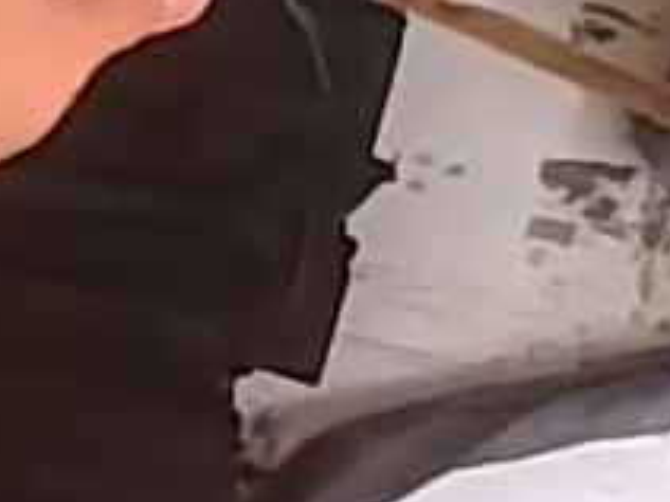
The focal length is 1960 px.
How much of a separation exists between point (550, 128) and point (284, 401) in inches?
4.80

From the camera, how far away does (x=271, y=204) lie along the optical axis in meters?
0.570

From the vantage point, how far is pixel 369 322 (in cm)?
62.5

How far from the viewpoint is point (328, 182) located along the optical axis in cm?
57.7

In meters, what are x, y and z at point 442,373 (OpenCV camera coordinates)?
(0.035, 0.039, 0.628)

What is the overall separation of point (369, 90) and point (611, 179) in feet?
0.305

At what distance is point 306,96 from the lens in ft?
1.856

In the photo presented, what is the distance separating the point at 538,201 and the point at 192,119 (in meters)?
0.127

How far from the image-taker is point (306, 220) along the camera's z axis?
574mm

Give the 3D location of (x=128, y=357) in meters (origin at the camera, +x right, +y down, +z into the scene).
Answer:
(-0.060, 0.031, 0.570)

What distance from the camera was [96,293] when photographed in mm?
564

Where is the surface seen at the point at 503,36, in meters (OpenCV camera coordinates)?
(0.044, -0.056, 0.505)

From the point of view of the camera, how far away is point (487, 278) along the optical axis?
629mm

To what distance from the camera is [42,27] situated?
1.598ft

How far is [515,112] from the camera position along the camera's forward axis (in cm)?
62.5
